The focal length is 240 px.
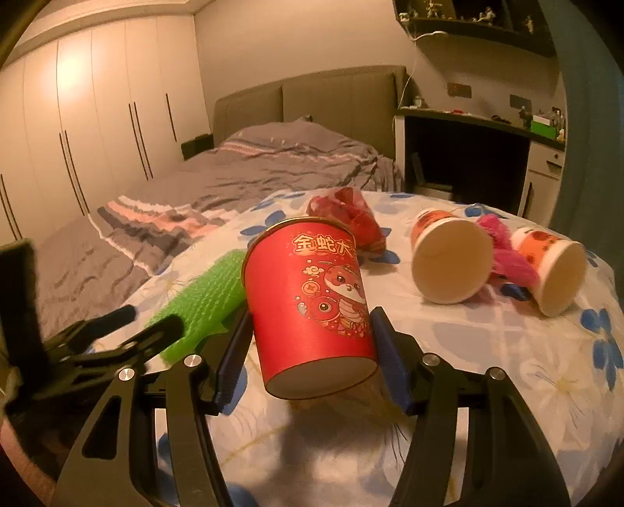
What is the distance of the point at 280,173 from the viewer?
1086mm

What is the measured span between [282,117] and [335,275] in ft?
6.261

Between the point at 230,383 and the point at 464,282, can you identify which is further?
the point at 464,282

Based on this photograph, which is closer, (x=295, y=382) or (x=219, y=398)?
(x=219, y=398)

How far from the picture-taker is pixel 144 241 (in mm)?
679

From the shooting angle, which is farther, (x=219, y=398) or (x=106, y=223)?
(x=106, y=223)

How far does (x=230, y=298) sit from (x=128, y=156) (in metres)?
2.516

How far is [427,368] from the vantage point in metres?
0.067

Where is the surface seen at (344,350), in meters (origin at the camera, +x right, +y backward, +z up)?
(0.012, -0.085, -0.035)

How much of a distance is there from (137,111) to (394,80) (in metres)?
2.327

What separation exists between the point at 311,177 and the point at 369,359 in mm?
963

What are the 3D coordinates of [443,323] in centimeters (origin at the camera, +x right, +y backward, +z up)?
(10.2, -16.1, -5.2)

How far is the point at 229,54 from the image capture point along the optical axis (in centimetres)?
170.4

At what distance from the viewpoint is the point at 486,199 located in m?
1.124

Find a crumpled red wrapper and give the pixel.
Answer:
[347, 218]

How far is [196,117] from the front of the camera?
2.227 m

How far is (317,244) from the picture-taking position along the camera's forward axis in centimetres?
12.0

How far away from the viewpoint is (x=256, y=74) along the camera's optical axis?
1.730m

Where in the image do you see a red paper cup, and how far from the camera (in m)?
(312, 308), 0.097 m
